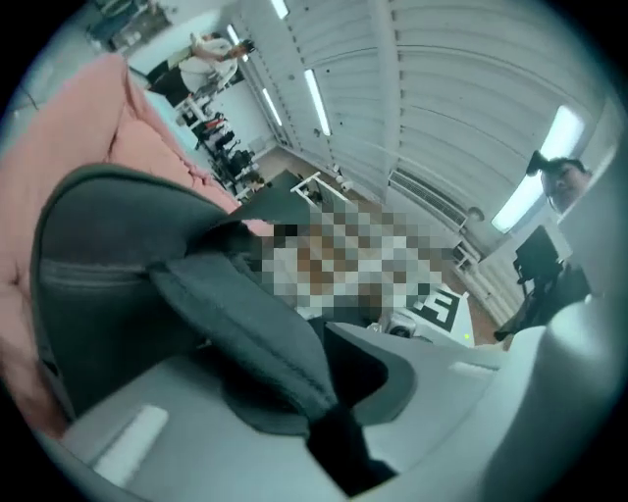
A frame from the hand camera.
Query: In terms of distance to the camera, which is greater: pixel 395,190 or pixel 445,241? Format: JSON
Result: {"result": "pixel 395,190"}
Query: Which is further off, pixel 383,190 or pixel 444,214? Format: JSON
Result: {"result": "pixel 383,190"}
Query: Estimate the distance from the camera to pixel 338,120. Report lengths in m. No need to be exact. Format: JSON
Result: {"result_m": 2.4}
Query: how far is pixel 444,214 from pixel 395,190 in real life
Report lengths in m. No need to be exact. Format: JSON
Result: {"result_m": 0.8}
Query: From the camera, how far is pixel 361,148 in m? No need to be exact. Format: JSON
Result: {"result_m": 2.5}
Query: Report the depth value at pixel 396,206. Report lengths in m. No need to be exact. Format: JSON
Result: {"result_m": 2.3}
Query: Please give distance of pixel 383,190 from pixel 338,120. Report lengths in m. No need to be exact. Format: JSON
Result: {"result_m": 1.7}
Query: how far is it pixel 361,148 to pixel 396,206
Report lengths in m. No need to be exact. Format: JSON
Result: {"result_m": 1.4}
